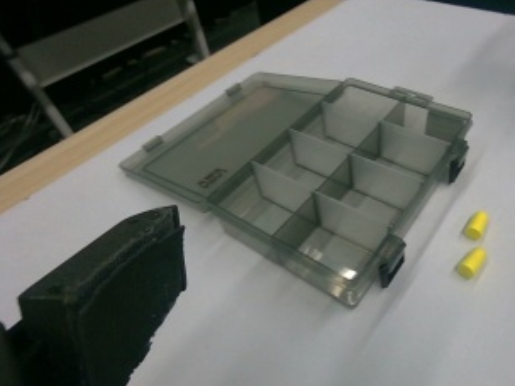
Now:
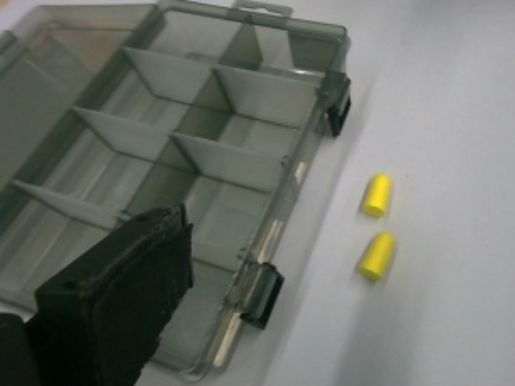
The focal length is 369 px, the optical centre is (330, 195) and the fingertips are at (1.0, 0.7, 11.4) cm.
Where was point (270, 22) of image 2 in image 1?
[417, 102]
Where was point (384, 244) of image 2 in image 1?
[479, 254]
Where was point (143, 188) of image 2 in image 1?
[321, 187]
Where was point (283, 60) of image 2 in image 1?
[418, 129]
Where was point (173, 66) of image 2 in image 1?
[349, 118]
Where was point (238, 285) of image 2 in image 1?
[384, 244]
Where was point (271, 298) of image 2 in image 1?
[398, 266]
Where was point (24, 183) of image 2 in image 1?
[256, 163]
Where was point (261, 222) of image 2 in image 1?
[401, 214]
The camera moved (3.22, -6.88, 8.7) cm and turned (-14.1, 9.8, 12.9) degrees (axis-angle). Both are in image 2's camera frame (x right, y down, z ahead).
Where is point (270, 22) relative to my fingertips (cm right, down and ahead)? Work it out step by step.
Match in image 1: (417, 102)
Lens distortion: small
Corrected for the turn = (417, 102) rotated by (14.1, -9.8, -12.9) degrees = (323, -11)
Shift in x = 323 − 270 = 53 px
Pixels from centre = 323 − 330 = -7 px
Depth = (focal length × move right − pixels from centre × move ahead) ÷ shift = (369 × 3.22 − (-7) × 8.7) ÷ 53 = (1188.18 − (-60.9)) ÷ 53 = 1249.08 ÷ 53 = 23.6 cm
Right of the camera = (x − centre x) × depth ÷ focal length = (270 − 330) × 23.6 ÷ 369 = -3.8 cm
Down from the camera = (y − centre y) × depth ÷ focal length = (22 − 195) × 23.6 ÷ 369 = -11.1 cm
Offset = (right, down, depth) − fingertips = (-3.8, -11.1, 23.6) − (1.0, 0.7, 11.4) = (-4.8, -11.8, 12.2) cm
Is that point where the fingertips would close? no
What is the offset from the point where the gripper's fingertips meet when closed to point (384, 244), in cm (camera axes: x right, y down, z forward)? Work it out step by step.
Match in image 1: (479, 254)
Lens distortion: small
Corrected for the turn = (479, 254) rotated by (14.1, -9.8, -12.9) degrees = (409, 136)
Shift in y = 136 − 244 = -108 px
Pixels from centre = 136 − 195 = -59 px
Depth = (focal length × move down − pixels from centre × move ahead) ÷ shift = (369 × (-6.88) − (-59) × 8.7) ÷ (-108) = (-2538.72 − (-513.3)) ÷ (-108) = -2025.42 ÷ (-108) = 18.8 cm
Right of the camera = (x − centre x) × depth ÷ focal length = (384 − 330) × 18.8 ÷ 369 = 2.8 cm
Down from the camera = (y − centre y) × depth ÷ focal length = (244 − 195) × 18.8 ÷ 369 = 2.5 cm
Offset = (right, down, depth) − fingertips = (2.8, 2.5, 18.8) − (1.0, 0.7, 11.4) = (1.8, 1.8, 7.4) cm
Is that point where the fingertips would close? no
